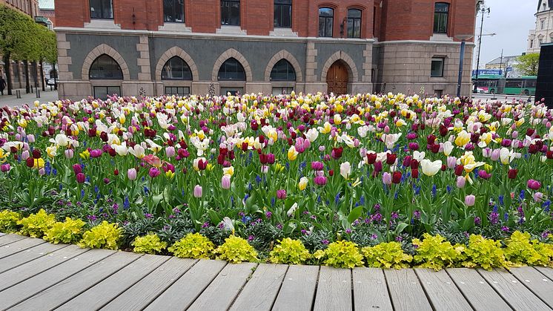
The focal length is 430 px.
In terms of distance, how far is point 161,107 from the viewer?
10.7 meters

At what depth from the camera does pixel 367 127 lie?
6473mm

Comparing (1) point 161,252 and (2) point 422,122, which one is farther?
(2) point 422,122

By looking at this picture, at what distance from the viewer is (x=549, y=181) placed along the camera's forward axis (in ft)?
17.8

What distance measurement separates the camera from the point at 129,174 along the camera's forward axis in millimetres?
4711

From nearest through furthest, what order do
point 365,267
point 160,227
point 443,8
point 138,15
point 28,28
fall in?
point 365,267, point 160,227, point 138,15, point 443,8, point 28,28

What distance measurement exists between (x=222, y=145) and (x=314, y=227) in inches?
63.1

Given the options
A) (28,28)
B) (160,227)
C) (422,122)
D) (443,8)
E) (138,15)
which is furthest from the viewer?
(28,28)

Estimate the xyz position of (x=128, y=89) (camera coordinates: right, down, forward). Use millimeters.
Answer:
(-9087, -4054, 26203)

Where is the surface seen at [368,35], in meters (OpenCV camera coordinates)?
(6.54, -8.46, 30.22)

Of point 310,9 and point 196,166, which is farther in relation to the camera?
point 310,9

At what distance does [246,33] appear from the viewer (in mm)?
28219

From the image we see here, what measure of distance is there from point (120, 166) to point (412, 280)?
4.04 meters

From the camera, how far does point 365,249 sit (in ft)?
12.6

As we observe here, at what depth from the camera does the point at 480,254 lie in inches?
148

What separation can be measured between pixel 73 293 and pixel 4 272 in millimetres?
846

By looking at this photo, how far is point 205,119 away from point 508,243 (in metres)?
6.79

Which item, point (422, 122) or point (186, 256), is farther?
point (422, 122)

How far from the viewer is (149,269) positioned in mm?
3742

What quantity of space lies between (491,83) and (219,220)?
7432 centimetres

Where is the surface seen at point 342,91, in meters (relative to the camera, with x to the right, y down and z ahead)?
(4.85, -4.71, 31.52)

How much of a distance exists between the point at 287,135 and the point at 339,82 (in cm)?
2412

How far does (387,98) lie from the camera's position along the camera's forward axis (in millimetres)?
12766
